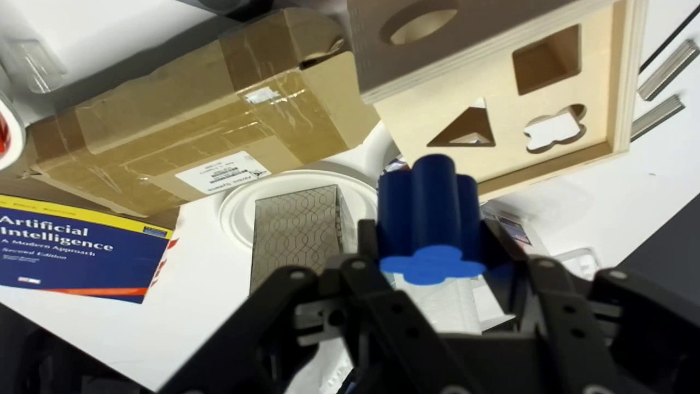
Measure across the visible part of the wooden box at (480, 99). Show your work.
Physical span: about 15.5 cm
Endpoints: (364, 99), (633, 99)
Span in the image = 633 - 364 = 269 px
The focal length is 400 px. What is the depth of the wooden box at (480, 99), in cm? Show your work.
Distance from the camera = focal length * physical span / span in the image = 400 * 15.5 / 269 = 23.0 cm
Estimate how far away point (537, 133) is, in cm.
27.2
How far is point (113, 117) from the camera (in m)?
0.317
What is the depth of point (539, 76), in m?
0.234
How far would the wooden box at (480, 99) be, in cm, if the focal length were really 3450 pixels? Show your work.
Distance from the camera = focal length * physical span / span in the image = 3450 * 15.5 / 269 = 198.8 cm
